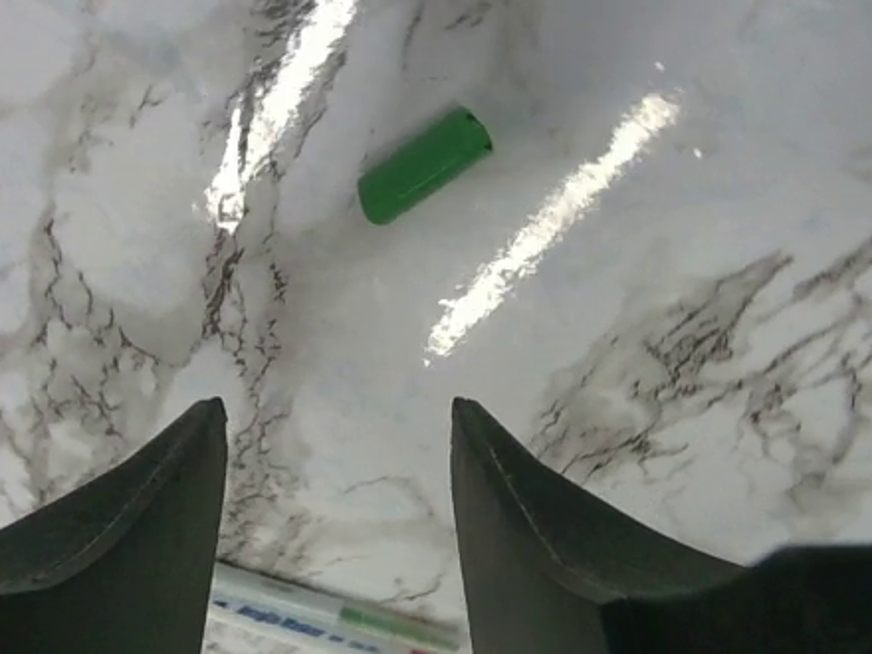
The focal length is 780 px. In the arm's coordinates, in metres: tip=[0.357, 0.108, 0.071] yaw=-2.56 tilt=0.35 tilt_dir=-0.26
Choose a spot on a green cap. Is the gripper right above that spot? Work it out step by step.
Green cap: pixel (454, 141)
Spot straight below the gripper: (397, 269)
Offset right in the picture ≈ 0.013 m
Offset up in the picture ≈ 0.037 m
Picture right, in the arm's axes = (cos(yaw), sin(yaw)) = (cos(-2.56), sin(-2.56)) = (-0.836, -0.549)
Picture up, in the arm's axes = (-sin(yaw), cos(yaw)) = (0.549, -0.836)
Move = offset right · picture right + offset up · picture up = 0.013 · (-0.836, -0.549) + 0.037 · (0.549, -0.836) = (0.009, -0.038) m
Goal = tip + move = (0.357, 0.108) + (0.009, -0.038) = (0.366, 0.070) m
Distance to move = √(0.009² + (-0.038)²) = 0.039 m
Lined up (within 0.02 m)? 0.039 ≥ 0.02, so no
